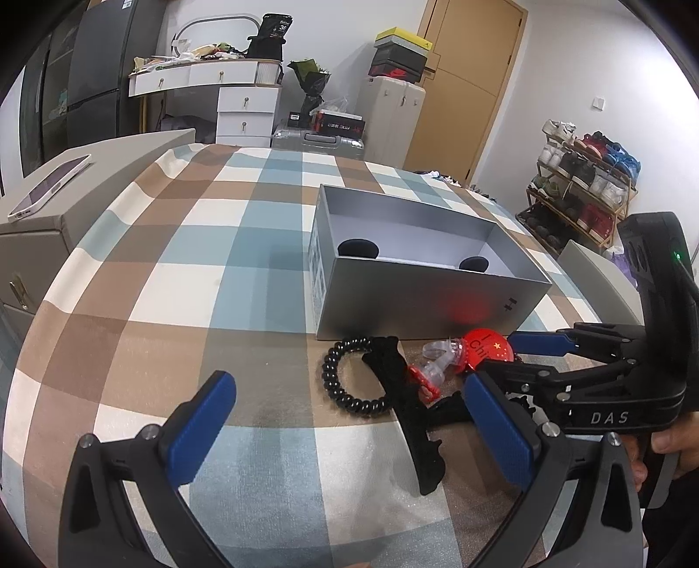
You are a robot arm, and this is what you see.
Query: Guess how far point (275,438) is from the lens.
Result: 11.8cm
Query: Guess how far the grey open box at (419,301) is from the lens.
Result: 15.9cm
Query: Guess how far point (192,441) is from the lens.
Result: 6.5cm
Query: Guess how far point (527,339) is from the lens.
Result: 18.3cm
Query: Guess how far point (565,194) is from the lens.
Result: 110.4cm
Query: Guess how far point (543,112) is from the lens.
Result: 127.2cm
